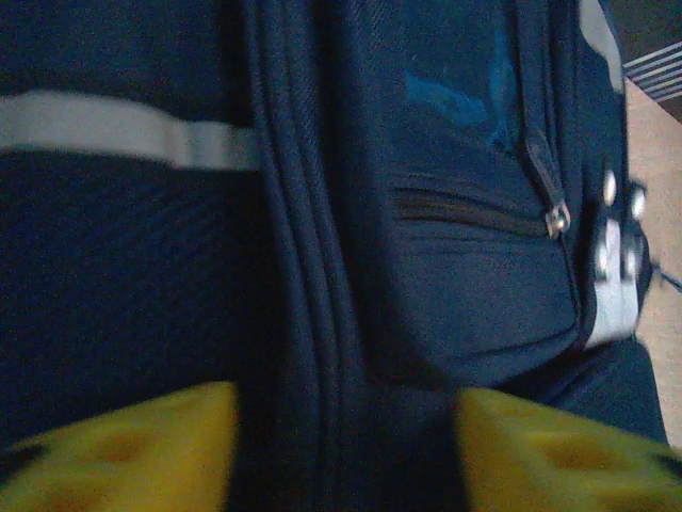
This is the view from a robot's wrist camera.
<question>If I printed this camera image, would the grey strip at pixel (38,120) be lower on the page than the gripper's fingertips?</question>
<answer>No.</answer>
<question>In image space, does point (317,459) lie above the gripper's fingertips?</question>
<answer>No.</answer>
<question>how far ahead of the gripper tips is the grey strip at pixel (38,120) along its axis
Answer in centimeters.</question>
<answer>1 centimeter more.</answer>
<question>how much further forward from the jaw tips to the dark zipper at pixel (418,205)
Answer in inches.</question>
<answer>2 inches forward.</answer>
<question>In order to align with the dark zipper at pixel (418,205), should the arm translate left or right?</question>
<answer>Hmm, right.</answer>
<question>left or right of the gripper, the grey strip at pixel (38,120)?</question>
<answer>My answer: left.</answer>
